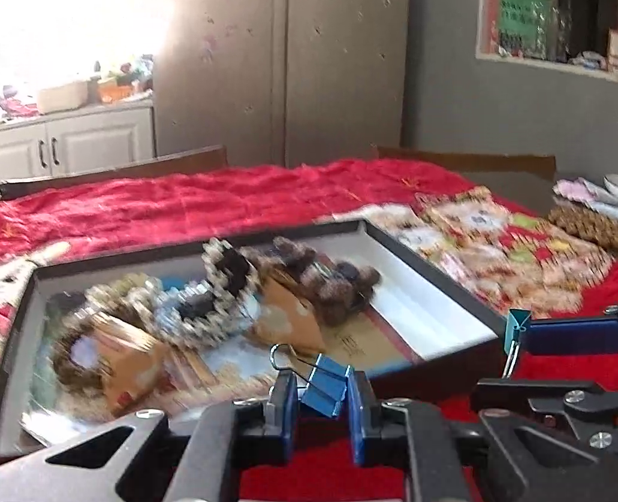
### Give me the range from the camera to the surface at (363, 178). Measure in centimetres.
Close to 69.1 centimetres.

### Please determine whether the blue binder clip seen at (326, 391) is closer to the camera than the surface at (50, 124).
Yes

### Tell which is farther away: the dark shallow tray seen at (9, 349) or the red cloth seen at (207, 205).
The red cloth is more distant.

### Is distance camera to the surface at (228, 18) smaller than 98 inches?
Yes

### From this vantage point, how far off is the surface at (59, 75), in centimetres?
It's about 182.2 centimetres away.

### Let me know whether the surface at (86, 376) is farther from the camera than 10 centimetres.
Yes

